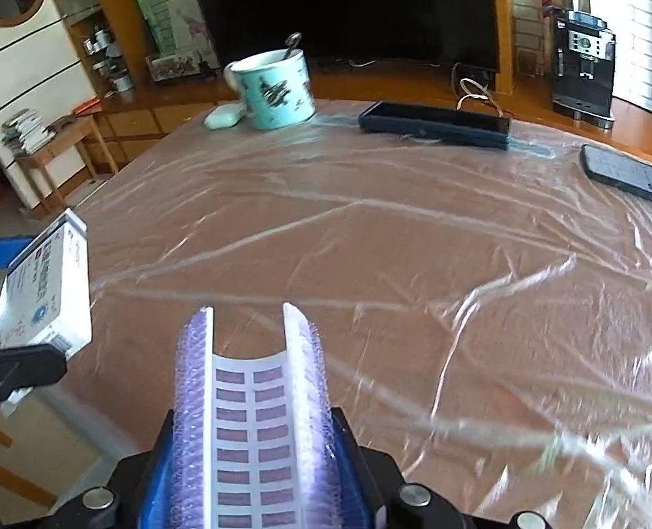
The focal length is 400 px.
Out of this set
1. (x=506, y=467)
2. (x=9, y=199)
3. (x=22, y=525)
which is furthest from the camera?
(x=9, y=199)

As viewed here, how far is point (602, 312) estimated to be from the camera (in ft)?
0.680

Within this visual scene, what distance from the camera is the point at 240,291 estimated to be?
0.849ft

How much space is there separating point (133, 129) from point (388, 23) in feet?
5.007

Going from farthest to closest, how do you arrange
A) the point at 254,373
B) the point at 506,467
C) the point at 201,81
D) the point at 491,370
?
the point at 201,81 → the point at 491,370 → the point at 506,467 → the point at 254,373

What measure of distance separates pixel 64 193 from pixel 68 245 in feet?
8.894

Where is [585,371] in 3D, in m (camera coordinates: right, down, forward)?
(0.145, 0.050, 0.181)

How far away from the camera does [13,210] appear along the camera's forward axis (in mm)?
2500

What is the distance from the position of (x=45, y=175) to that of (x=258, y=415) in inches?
101.26

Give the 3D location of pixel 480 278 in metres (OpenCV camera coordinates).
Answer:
(0.098, 0.006, 0.240)

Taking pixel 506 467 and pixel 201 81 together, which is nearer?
pixel 506 467

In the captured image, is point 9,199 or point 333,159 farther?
point 9,199

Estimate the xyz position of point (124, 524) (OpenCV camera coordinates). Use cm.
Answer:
(-3.9, 5.1, 6.0)

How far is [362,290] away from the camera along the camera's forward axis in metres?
0.245

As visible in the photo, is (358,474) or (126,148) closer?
(358,474)

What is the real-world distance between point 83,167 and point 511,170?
2.803m

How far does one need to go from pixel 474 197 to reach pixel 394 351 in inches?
6.33

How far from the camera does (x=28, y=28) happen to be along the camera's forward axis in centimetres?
178.2

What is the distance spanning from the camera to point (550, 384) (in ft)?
0.591

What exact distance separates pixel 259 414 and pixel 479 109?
4.207ft

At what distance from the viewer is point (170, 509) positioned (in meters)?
0.076

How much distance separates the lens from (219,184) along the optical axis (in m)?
0.375

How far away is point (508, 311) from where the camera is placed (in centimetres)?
21.8
